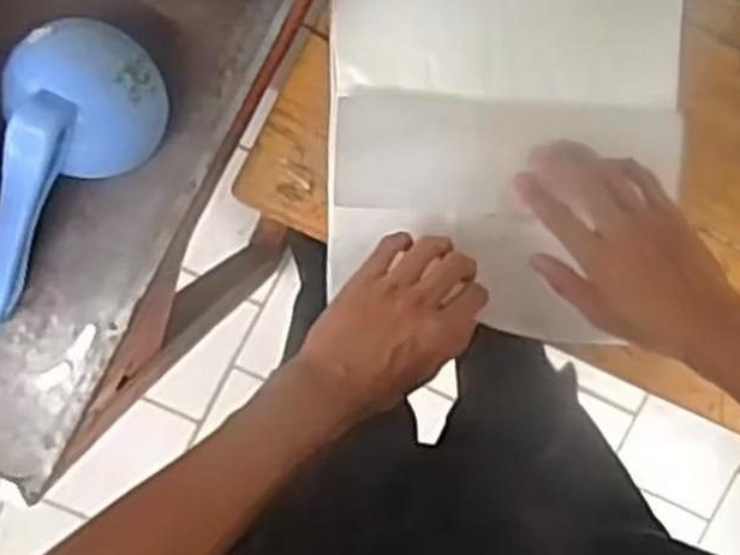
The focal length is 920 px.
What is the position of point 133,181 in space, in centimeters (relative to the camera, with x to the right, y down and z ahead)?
(-14.7, -6.4, 63.2)

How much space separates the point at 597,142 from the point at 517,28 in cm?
10.3

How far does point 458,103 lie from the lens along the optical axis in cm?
66.1

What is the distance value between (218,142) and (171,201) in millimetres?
48

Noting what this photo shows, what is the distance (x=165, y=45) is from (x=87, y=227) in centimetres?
12.8

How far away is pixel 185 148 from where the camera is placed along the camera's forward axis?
2.059 feet

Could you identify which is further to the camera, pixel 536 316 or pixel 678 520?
pixel 678 520

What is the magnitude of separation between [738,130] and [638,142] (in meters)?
0.079

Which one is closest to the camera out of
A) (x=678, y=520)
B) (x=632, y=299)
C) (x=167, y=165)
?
(x=632, y=299)

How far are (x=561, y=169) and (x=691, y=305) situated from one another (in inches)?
4.96

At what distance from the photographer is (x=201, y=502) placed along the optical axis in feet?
1.662

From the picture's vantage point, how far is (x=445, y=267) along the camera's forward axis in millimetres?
631

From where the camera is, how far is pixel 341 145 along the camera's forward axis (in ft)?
2.166

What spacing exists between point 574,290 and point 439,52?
0.648ft

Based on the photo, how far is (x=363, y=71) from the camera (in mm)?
655

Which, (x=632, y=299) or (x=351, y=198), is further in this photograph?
(x=351, y=198)

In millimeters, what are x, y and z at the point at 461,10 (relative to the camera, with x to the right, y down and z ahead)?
(65, -191, 644)

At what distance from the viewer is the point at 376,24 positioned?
2.122 feet

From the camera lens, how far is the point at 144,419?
53.90 inches

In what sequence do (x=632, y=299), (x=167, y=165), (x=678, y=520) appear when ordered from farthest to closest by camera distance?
(x=678, y=520) > (x=167, y=165) > (x=632, y=299)

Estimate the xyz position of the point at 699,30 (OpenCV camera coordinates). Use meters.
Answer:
(0.239, -0.180, 0.629)

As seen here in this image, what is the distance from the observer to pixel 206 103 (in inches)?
24.47

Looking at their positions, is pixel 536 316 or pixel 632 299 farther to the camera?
pixel 536 316
